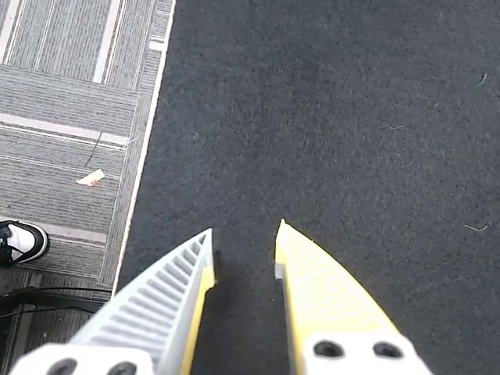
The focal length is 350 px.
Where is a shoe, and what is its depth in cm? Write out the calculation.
Position in the image: (19, 241)
Opposite edges: (25, 222), (25, 262)
Span in pixels = 262 − 222 = 40 px
Physical span ≈ 9.2 cm
Distance from the camera = focal length × physical span ÷ span in pixels = 350 × 9.2 ÷ 40 = 80.5 cm
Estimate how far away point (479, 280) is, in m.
0.166
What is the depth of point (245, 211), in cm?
16.1
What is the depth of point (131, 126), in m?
0.914
